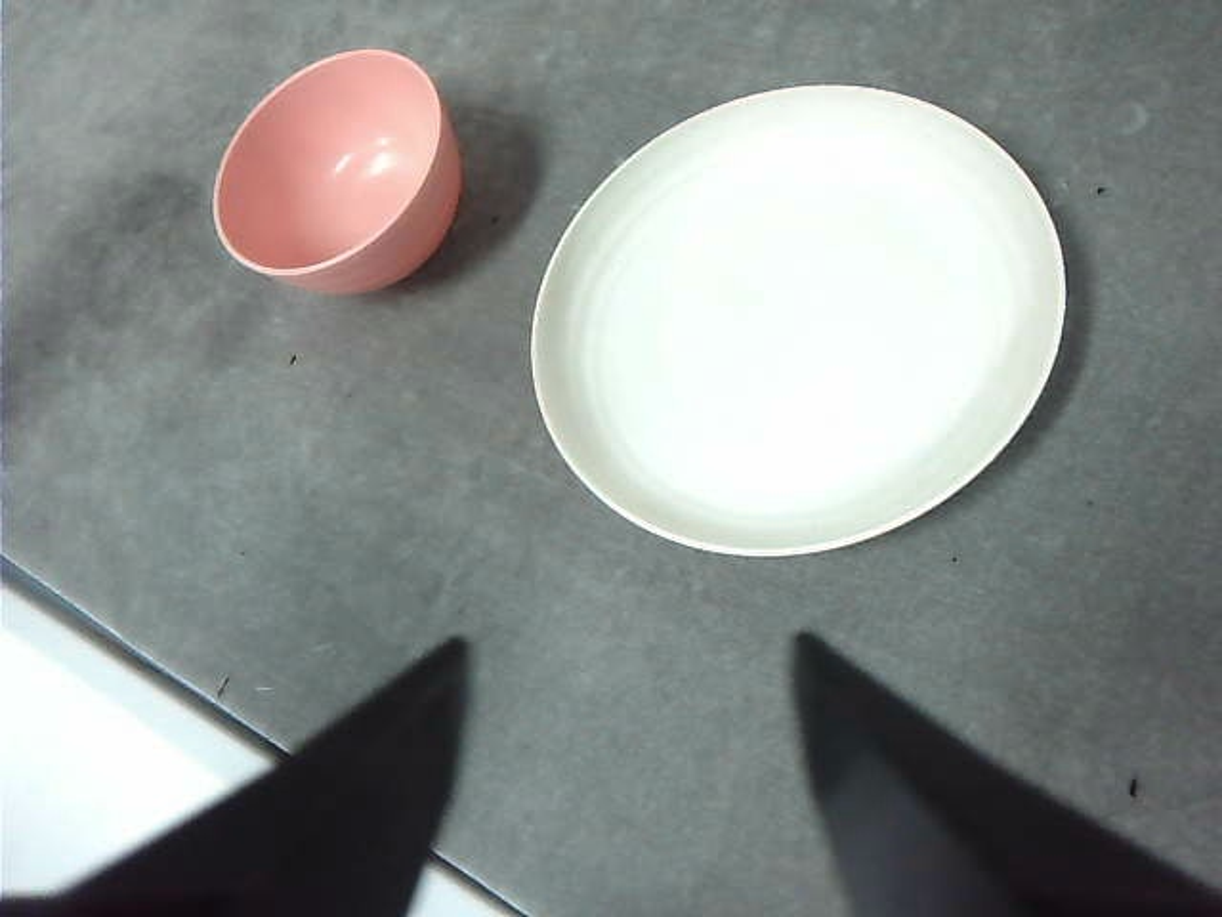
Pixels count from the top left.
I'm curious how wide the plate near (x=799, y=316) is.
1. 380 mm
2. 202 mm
2
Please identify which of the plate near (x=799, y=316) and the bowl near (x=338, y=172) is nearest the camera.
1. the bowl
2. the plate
2
